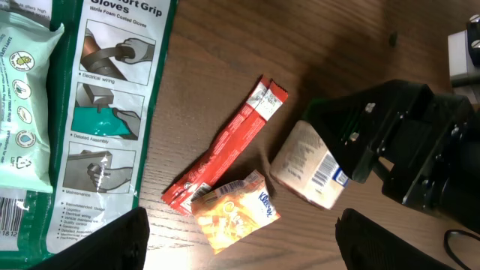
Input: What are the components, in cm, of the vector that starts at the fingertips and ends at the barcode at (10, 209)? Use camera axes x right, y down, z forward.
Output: (-18.1, 2.5, 9.5)
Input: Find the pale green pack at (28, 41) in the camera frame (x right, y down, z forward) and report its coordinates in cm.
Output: (-13.9, -6.1, 15.7)
